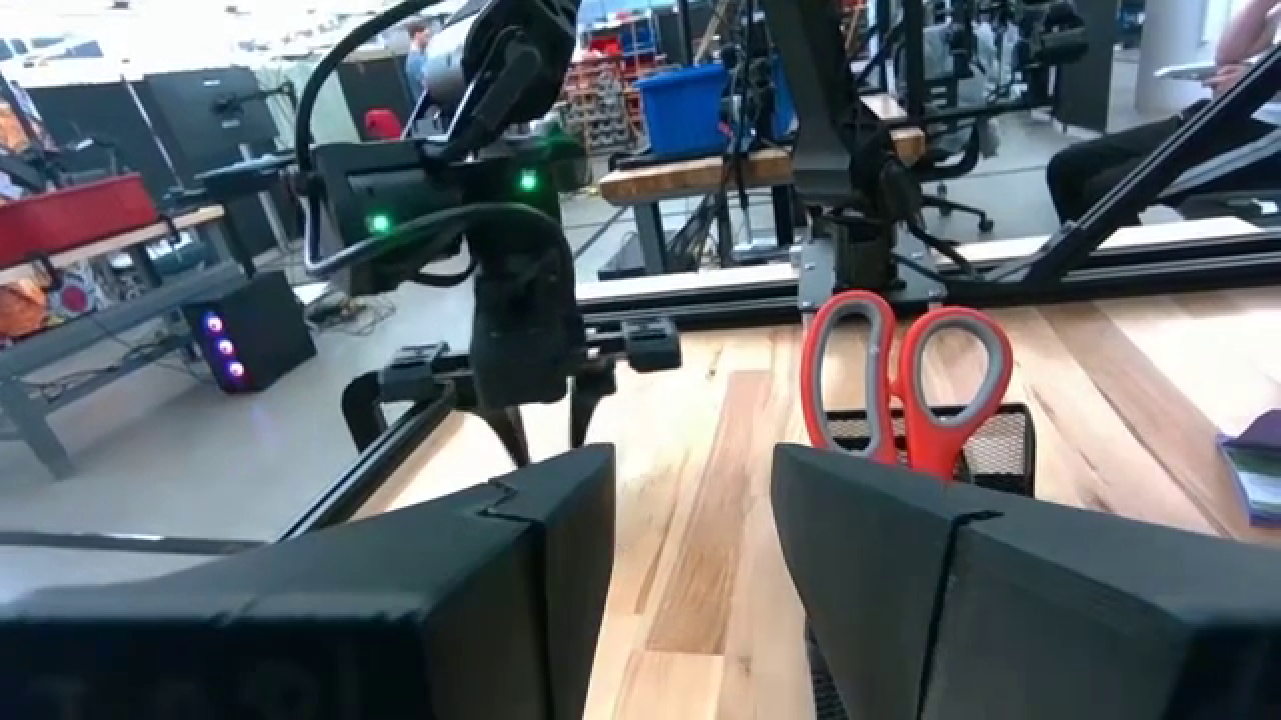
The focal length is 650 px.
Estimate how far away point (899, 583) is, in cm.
6.8
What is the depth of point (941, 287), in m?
0.558
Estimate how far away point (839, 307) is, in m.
0.259
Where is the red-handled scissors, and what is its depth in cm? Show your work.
Pixel: (935, 433)
Endpoints: (804, 354), (999, 405)
Apparent size = √((999 - 804)² + (405 - 354)²) = 202 px
Real size ≈ 7.1 cm
Depth = focal length · real size / apparent size = 650 · 7.1 / 202 = 22.8 cm
